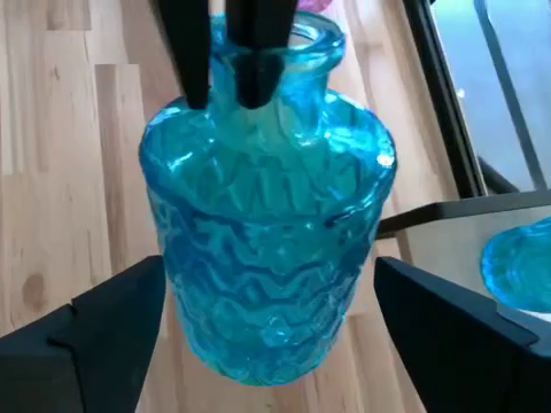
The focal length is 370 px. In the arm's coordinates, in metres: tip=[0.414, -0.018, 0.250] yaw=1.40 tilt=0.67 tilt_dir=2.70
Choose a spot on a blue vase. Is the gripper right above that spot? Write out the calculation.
Blue vase: pixel (270, 176)
Going straight down, the gripper lands at: (278, 269)
Offset right in the picture: about -0.014 m
Offset up in the picture: about 0.014 m
Picture right, in the arm's axes = (cos(yaw), sin(yaw)) = (cos(1.40), sin(1.40)) = (0.170, 0.985)
Picture up, in the arm's axes = (-sin(yaw), cos(yaw)) = (-0.985, 0.170)
Move = offset right * picture right + offset up * picture up = -0.014 * (0.170, 0.985) + 0.014 * (-0.985, 0.170) = (-0.016, -0.011) m
New position = tip + move = (0.414, -0.018) + (-0.016, -0.011) = (0.398, -0.029) m
Distance to move = sqrt((-0.016)^2 + (-0.011)^2) = 0.019 m
Lined up (within 0.02 m)? 0.019 < 0.02, so yes
